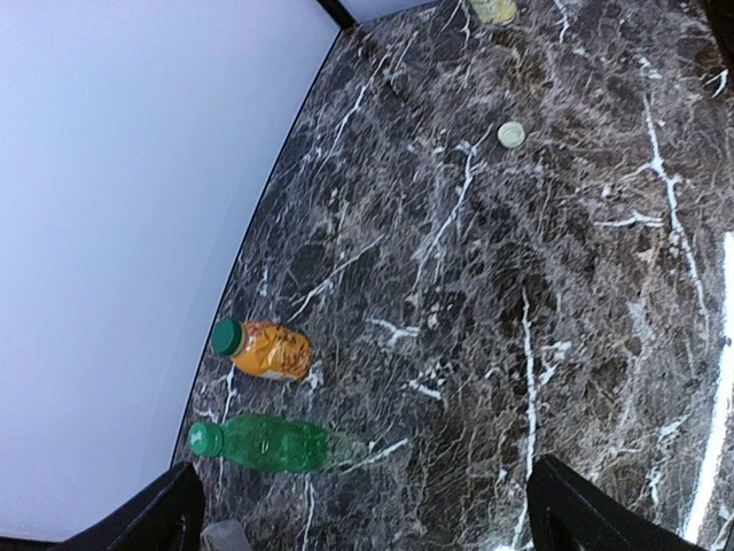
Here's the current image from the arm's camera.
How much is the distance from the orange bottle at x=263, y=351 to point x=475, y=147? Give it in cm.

34.3 cm

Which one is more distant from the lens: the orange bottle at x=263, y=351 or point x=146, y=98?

point x=146, y=98

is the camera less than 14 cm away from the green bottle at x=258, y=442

no

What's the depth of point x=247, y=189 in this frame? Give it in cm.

67.7 cm

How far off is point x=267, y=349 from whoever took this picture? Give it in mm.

415 mm

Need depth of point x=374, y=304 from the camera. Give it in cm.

44.8 cm

